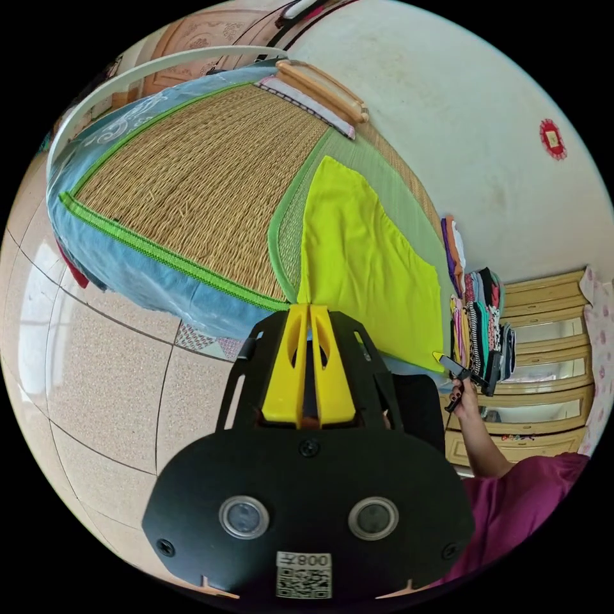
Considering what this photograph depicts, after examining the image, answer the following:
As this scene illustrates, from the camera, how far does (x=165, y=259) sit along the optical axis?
19.7cm

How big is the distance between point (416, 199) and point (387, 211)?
560 millimetres

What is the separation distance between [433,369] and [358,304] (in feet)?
1.956

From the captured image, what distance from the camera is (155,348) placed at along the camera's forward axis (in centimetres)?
71.5

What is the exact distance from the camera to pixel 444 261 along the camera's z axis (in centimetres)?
110.9

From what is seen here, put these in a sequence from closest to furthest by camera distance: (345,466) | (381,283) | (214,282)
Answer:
(345,466)
(214,282)
(381,283)

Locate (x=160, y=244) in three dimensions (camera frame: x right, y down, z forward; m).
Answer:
(-0.215, -0.097, 0.192)

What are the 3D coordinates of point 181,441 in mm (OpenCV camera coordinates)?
(-733, 741, 695)

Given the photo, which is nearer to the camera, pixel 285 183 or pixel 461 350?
pixel 285 183

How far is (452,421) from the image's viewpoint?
1732 millimetres

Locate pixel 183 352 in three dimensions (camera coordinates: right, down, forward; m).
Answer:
(-0.676, 0.221, 0.809)

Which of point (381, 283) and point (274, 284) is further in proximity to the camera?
point (381, 283)

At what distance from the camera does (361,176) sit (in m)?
0.444

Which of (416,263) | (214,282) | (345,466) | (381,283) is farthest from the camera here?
(416,263)

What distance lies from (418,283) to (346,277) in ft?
1.579

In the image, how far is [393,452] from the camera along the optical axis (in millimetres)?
44

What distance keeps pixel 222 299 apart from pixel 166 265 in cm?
10.2

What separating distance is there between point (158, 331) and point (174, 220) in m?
0.829

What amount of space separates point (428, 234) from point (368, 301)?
943mm

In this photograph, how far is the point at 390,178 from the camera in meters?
0.716

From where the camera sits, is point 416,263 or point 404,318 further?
point 416,263

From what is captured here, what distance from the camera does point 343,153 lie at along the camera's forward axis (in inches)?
19.99

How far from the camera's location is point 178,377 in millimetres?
768
